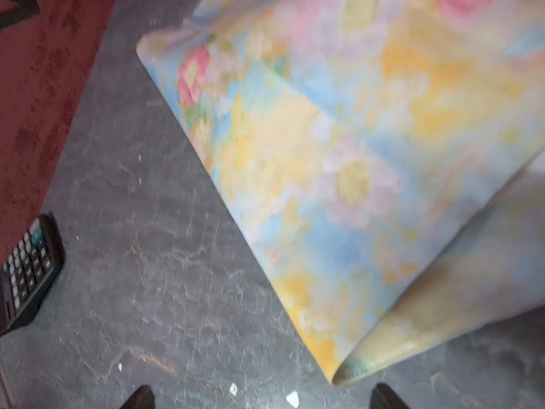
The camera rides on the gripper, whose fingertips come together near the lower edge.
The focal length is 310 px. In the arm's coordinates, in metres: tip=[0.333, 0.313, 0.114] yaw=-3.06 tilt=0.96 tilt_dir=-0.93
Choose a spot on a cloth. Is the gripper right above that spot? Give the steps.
Cloth: pixel (369, 89)
Spot straight below the gripper: (359, 376)
Error right in the image: about 0.026 m
Error up in the image: about 0.141 m
Image right, in the arm's axes = (cos(yaw), sin(yaw)) = (cos(-3.06), sin(-3.06)) = (-0.997, -0.082)
Image up, in the arm's axes = (-sin(yaw), cos(yaw)) = (0.082, -0.997)
Move = error right * image right + error up * image up = 0.026 * (-0.997, -0.082) + 0.141 * (0.082, -0.997) = (-0.014, -0.143) m
Goal = tip + move = (0.333, 0.313) + (-0.014, -0.143) = (0.319, 0.170) m
Distance to move = sqrt((-0.014)^2 + (-0.143)^2) = 0.144 m
Lined up (within 0.02 m)? 0.144 >= 0.02, so no
